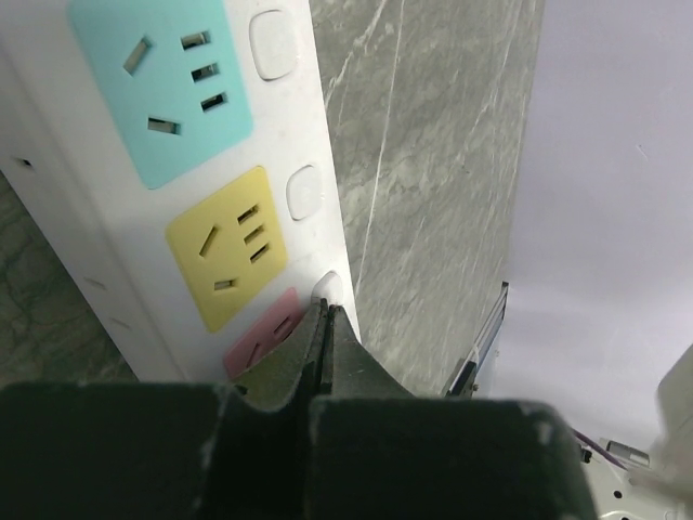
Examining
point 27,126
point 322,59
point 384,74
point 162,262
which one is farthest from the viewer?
point 384,74

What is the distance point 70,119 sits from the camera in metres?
0.071

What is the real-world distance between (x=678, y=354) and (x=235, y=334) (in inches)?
28.71

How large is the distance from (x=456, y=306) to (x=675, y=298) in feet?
1.196

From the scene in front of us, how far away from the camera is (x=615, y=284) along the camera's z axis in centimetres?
61.4

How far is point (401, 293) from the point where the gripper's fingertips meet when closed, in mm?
160

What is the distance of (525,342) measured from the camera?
2.443ft

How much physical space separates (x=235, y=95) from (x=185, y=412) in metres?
0.083

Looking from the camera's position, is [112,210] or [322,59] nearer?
[112,210]

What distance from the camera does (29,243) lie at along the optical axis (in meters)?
0.096

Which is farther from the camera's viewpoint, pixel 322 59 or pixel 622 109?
pixel 622 109

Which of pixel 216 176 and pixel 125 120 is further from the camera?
pixel 216 176

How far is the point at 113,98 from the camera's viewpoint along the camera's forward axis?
0.246 feet

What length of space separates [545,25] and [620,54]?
0.307ft

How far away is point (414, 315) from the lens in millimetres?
340

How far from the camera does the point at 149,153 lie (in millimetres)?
83

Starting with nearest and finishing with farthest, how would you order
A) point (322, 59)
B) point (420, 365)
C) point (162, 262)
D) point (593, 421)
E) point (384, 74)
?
point (162, 262) < point (322, 59) < point (384, 74) < point (420, 365) < point (593, 421)

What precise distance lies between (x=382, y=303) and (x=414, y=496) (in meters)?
0.252

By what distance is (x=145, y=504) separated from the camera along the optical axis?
0.093 ft

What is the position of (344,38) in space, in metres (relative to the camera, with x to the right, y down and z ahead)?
(0.000, -0.095, 0.179)

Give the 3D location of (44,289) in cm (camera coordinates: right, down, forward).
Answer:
(-7.2, 0.7, 10.1)

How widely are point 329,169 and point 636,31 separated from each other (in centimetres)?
52.8

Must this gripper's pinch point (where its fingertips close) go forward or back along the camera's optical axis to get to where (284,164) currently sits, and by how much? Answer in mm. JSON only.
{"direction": "back", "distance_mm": 31}

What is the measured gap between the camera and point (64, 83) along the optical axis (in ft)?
0.225

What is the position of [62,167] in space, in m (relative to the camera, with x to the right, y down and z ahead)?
(-0.049, -0.017, 0.073)

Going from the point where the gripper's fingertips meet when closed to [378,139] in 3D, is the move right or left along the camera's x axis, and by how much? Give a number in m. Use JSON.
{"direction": "right", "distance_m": 0.024}

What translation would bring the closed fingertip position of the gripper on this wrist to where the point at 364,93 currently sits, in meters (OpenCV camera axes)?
(0.015, -0.098, 0.053)
